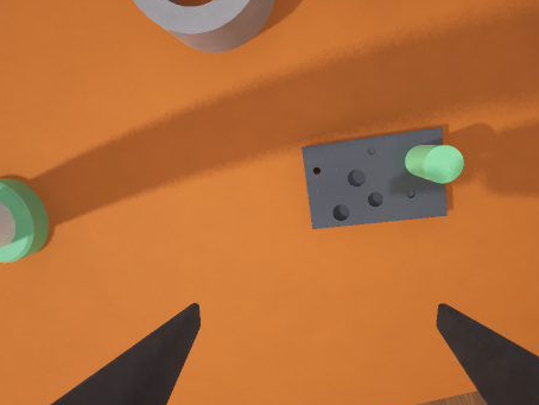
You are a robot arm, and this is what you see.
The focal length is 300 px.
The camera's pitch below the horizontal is 74 deg.
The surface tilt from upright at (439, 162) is 90 deg.
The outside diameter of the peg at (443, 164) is 2.6 cm.
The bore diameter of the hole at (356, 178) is 1.5 cm.
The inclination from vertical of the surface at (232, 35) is 0 deg.
